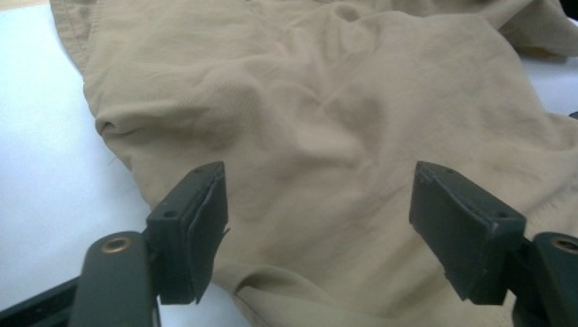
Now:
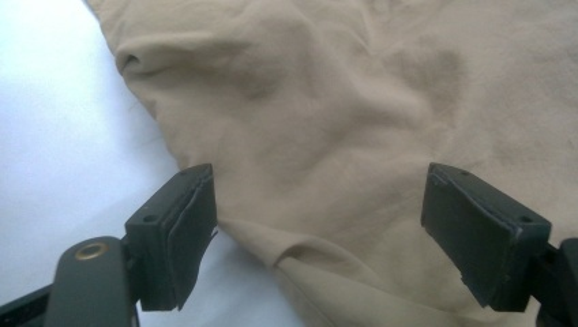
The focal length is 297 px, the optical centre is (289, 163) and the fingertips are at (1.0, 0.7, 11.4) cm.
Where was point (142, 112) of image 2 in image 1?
[120, 165]
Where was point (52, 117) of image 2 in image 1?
[41, 171]
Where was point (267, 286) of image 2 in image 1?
[226, 316]
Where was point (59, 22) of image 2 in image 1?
[44, 84]
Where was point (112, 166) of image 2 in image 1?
[97, 213]
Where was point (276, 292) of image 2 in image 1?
[238, 319]
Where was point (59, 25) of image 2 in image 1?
[44, 86]
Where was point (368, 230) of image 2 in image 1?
[315, 257]
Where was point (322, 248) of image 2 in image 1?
[277, 275]
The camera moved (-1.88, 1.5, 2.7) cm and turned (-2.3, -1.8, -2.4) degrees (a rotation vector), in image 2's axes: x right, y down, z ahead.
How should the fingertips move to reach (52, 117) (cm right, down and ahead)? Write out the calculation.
Match in image 1: (41, 171)
Lens distortion: small
Corrected for the turn = (41, 171) rotated by (2.3, 1.8, 2.4) degrees = (56, 149)
Disparity in y = 149 - 117 = 32 px
Pixels from centre = 149 - 163 = -14 px
Depth = (focal length * move down - pixels from centre * move ahead) / disparity = (297 * 1.5 - (-14) * 2.7) / 32 = (445.5 - (-37.8)) / 32 = 483.3 / 32 = 15.1 cm
Right of the camera: about -12.2 cm
Down from the camera: about -2.4 cm
Offset = (right, down, depth) - fingertips = (-12.2, -2.4, 15.1) - (1.0, 0.7, 11.4) = (-13.2, -3.1, 3.7) cm
Would the fingertips close on that exact spot? no
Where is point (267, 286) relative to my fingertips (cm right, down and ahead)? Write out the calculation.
Match in image 1: (226, 316)
Lens distortion: small
Corrected for the turn = (226, 316) rotated by (2.3, 1.8, 2.4) degrees = (231, 298)
Disparity in x = 231 - 267 = -36 px
Pixels from centre = 231 - 289 = -58 px
Depth = (focal length * move right - pixels from centre * move ahead) / disparity = (297 * (-1.88) - (-58) * 2.7) / (-36) = (-558.36 - (-156.6)) / (-36) = -401.76 / (-36) = 11.2 cm
Right of the camera = (x - centre x) * depth / focal length = (267 - 289) * 11.2 / 297 = -0.8 cm
Down from the camera = (y - centre y) * depth / focal length = (286 - 163) * 11.2 / 297 = 4.6 cm
Offset = (right, down, depth) - fingertips = (-0.8, 4.6, 11.2) - (1.0, 0.7, 11.4) = (-1.8, 3.9, -0.2) cm
Would the fingertips close on that exact spot? no
